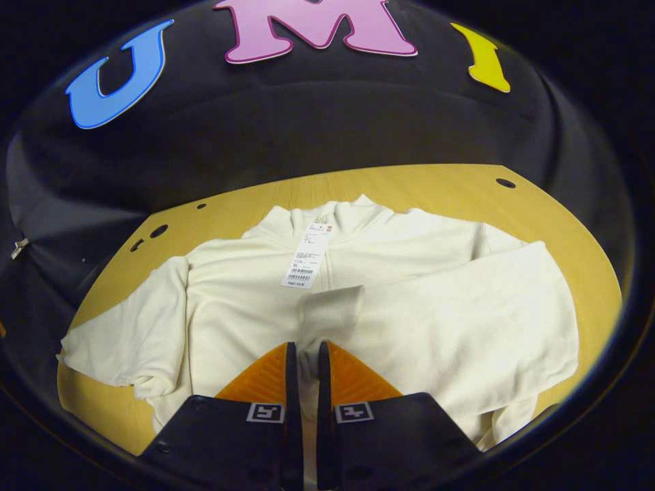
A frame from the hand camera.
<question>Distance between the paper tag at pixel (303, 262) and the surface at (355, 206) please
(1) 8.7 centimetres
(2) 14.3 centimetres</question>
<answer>2</answer>
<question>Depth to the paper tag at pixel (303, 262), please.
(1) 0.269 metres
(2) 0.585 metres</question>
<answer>1</answer>
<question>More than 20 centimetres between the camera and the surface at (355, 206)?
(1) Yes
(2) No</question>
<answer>1</answer>
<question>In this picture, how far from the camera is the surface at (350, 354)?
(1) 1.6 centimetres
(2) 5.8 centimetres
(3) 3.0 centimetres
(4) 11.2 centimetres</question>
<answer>4</answer>
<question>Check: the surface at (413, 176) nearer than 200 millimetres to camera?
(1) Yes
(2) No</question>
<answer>2</answer>
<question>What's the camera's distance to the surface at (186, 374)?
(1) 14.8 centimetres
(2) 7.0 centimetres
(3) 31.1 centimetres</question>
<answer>1</answer>
